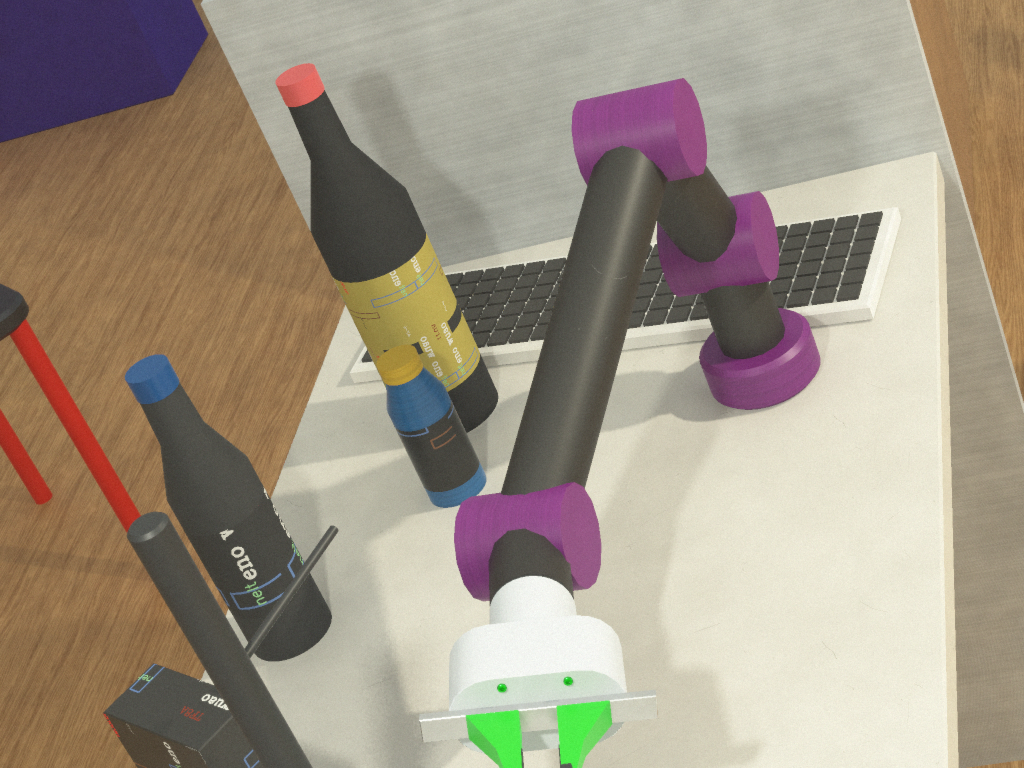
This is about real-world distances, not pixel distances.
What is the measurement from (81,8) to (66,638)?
1.808 metres

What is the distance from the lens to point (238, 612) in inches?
55.36

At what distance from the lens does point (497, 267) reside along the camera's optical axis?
172.7cm

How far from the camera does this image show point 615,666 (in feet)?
3.540

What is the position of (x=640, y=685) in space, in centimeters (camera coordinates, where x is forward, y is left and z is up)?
(127.3, -7.8, -18.4)

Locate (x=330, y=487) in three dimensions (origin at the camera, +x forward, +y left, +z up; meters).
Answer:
(1.579, 0.137, -0.078)

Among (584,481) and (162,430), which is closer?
(584,481)

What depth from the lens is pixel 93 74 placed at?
431.2cm

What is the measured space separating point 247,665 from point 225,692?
0.055 ft

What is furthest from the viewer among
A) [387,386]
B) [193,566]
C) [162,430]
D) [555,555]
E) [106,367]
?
[106,367]

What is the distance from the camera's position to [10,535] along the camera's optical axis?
121.81 inches

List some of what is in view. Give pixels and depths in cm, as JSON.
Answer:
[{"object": "bottle", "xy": [430, 429], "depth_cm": 146.3}]

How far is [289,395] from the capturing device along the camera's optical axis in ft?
10.280

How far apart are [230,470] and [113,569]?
161.7 cm

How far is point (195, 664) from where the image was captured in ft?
8.734

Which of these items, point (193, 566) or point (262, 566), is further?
point (262, 566)

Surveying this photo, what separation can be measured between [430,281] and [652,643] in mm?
352

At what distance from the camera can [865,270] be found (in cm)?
152.6
